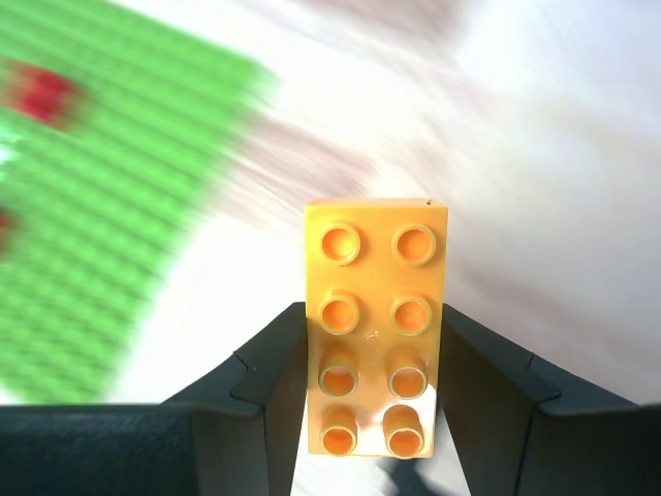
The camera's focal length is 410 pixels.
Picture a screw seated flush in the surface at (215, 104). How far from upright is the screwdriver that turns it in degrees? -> Around 1°
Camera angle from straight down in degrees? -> Around 10°
